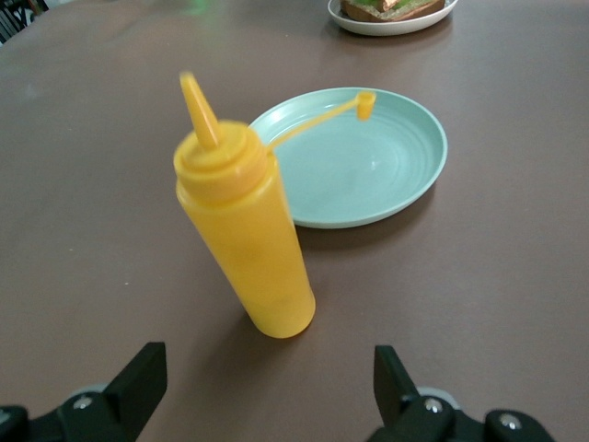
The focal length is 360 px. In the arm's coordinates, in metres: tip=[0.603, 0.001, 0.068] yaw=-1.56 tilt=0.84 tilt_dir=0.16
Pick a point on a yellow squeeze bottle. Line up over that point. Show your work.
Yellow squeeze bottle: pixel (230, 191)
Going straight down, the gripper lands at: (298, 395)
Error right in the image ≈ -0.004 m
Error up in the image ≈ 0.037 m
Image right, in the arm's axes = (cos(yaw), sin(yaw)) = (cos(-1.56), sin(-1.56)) = (0.011, -1.000)
Image up, in the arm's axes = (-sin(yaw), cos(yaw)) = (1.000, 0.011)
Move = error right × image right + error up × image up = -0.004 × (0.011, -1.000) + 0.037 × (1.000, 0.011) = (0.037, 0.004) m
New position = tip + move = (0.603, 0.001) + (0.037, 0.004) = (0.640, 0.005) m
Distance to move = √(0.037² + 0.004²) = 0.037 m
Lined up already (within 0.02 m)? 0.037 ≥ 0.02, so no
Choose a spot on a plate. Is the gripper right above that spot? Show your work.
Plate: pixel (352, 172)
Going straight down, the gripper lands at: (298, 395)
Error right in the image ≈ 0.055 m
Error up in the image ≈ 0.190 m
Image right, in the arm's axes = (cos(yaw), sin(yaw)) = (cos(-1.56), sin(-1.56)) = (0.011, -1.000)
Image up, in the arm's axes = (-sin(yaw), cos(yaw)) = (1.000, 0.011)
Move = error right × image right + error up × image up = 0.055 × (0.011, -1.000) + 0.190 × (1.000, 0.011) = (0.191, -0.053) m
New position = tip + move = (0.603, 0.001) + (0.191, -0.053) = (0.794, -0.052) m
Distance to move = √(0.191² + (-0.053)²) = 0.198 m
Lined up (within 0.02 m)? 0.198 ≥ 0.02, so no
